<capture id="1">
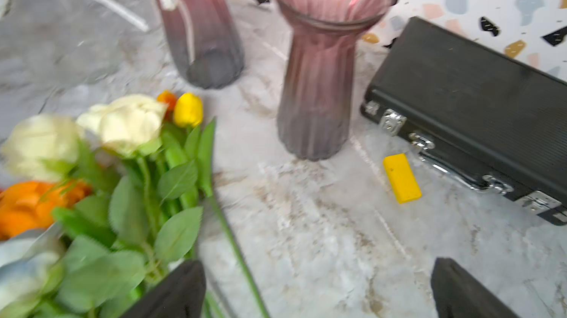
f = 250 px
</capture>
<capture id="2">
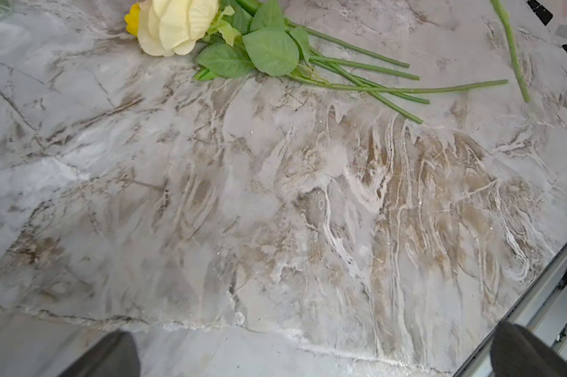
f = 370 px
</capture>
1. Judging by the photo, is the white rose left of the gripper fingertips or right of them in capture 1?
left
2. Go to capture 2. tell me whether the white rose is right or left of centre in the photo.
left
